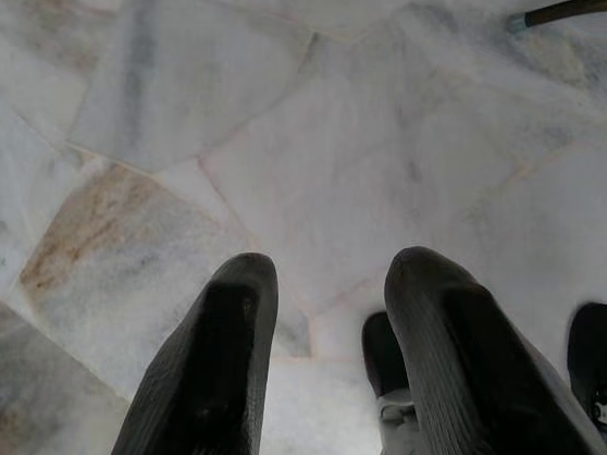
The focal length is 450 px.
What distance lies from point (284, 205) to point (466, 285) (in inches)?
24.72

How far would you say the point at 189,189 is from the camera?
0.723 m

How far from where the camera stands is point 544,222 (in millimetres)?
651

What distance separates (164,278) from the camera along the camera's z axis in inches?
28.09

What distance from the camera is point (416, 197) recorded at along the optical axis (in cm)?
67.8

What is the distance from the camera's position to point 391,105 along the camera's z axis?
699 mm

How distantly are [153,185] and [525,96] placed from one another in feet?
1.971

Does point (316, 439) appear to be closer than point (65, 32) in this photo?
Yes

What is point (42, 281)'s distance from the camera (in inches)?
29.28

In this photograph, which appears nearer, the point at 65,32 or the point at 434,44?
the point at 434,44

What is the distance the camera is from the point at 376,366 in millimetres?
612

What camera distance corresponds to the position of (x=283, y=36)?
731mm

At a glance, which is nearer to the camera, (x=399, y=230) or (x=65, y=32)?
(x=399, y=230)

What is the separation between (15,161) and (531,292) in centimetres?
87.2

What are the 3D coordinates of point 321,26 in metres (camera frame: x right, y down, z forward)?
(0.029, -0.324, 0.725)

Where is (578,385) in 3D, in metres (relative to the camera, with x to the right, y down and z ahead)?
(0.388, 0.224, 0.617)

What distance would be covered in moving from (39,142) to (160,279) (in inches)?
13.02

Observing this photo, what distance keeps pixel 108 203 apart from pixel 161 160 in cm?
11.5

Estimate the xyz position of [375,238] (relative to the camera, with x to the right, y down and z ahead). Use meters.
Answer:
(0.111, 0.018, 0.678)

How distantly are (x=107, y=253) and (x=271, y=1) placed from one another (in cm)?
49.7

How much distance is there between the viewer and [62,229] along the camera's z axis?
2.451 feet
